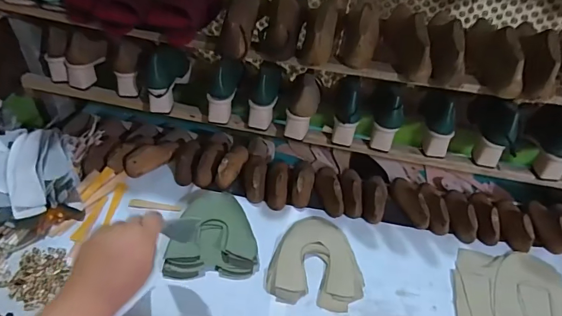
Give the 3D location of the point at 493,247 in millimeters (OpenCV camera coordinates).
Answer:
(449, 188, 862)

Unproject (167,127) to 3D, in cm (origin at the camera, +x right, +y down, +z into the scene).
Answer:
(-32.9, -8.7, 118.1)

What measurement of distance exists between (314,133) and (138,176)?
1.363 feet

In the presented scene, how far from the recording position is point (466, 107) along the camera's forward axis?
93.8 centimetres

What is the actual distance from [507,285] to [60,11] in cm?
103.8

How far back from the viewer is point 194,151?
967 mm

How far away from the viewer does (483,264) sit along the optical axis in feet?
2.702

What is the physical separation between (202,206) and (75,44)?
474 mm

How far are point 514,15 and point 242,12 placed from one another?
68.3 centimetres

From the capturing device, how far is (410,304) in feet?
2.473

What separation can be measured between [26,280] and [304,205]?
541 mm

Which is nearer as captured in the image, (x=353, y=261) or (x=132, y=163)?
(x=353, y=261)

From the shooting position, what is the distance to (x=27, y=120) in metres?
1.312

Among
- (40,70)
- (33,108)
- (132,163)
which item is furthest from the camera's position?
(33,108)

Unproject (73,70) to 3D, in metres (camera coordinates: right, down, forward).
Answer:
(-0.481, -0.204, 0.946)

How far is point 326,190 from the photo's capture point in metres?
0.909

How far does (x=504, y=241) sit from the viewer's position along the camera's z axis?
0.866 meters

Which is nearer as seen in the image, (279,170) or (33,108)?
(279,170)

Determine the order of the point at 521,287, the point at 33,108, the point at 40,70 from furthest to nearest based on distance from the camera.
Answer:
the point at 33,108 → the point at 40,70 → the point at 521,287

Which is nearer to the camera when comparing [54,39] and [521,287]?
[521,287]

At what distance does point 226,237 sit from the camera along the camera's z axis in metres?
0.803

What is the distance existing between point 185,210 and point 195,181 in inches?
3.51

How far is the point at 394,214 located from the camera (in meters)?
0.922
